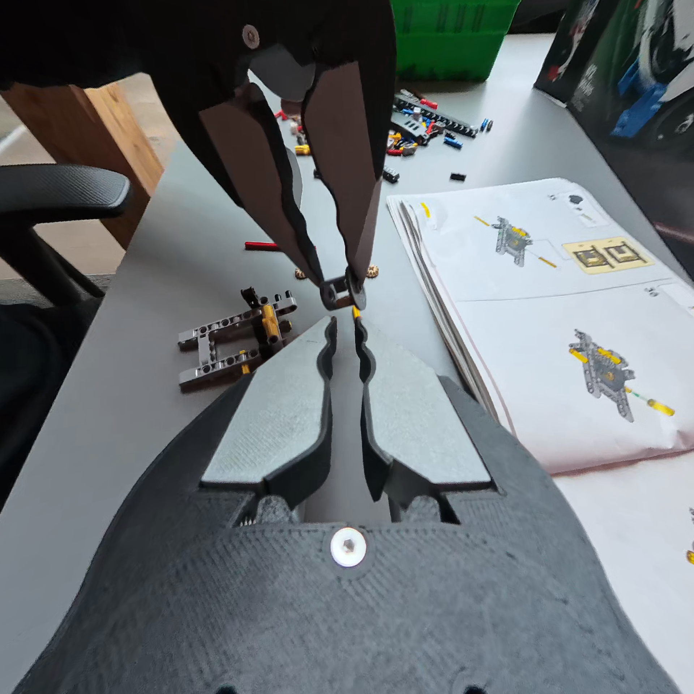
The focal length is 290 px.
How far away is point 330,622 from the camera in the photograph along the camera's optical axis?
1.64 inches

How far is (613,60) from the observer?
1.053ft

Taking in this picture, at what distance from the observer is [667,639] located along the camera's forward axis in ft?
0.420

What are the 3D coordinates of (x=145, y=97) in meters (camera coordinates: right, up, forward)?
(-1.392, 1.721, 2.007)

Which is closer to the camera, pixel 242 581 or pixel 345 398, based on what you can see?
pixel 242 581

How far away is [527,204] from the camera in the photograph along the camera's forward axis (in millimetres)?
288

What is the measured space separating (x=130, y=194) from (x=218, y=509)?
16.94 inches

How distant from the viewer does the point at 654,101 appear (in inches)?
10.93

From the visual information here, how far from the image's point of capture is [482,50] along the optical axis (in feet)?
1.331

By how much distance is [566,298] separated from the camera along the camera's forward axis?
22.4 centimetres

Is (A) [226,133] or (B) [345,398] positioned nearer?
(A) [226,133]

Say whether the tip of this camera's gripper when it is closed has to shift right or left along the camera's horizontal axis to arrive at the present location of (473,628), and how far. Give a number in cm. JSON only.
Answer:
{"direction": "right", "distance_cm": 1.8}

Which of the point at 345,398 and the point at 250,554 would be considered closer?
the point at 250,554

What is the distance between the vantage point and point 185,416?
183 millimetres

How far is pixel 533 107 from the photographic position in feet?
1.297

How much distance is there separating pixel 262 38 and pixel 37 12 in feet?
0.688

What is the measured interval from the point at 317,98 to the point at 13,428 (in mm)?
310

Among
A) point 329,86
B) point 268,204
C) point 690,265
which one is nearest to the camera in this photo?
point 329,86

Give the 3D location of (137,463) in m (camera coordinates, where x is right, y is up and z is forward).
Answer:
(-0.122, -0.068, 0.169)

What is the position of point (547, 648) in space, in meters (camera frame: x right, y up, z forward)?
(0.027, -0.041, 0.040)

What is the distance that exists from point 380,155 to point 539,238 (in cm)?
21.0

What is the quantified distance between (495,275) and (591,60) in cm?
35.5

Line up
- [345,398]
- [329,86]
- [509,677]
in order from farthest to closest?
[345,398]
[329,86]
[509,677]

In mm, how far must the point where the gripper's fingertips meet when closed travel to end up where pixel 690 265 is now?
303

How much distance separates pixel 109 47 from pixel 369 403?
30.5 centimetres

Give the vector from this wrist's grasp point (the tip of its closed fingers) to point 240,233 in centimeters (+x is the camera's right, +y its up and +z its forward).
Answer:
(-9.9, 9.2, 11.8)

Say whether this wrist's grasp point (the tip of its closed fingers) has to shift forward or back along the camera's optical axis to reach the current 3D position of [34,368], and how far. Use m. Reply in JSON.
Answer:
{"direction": "forward", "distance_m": 0.102}
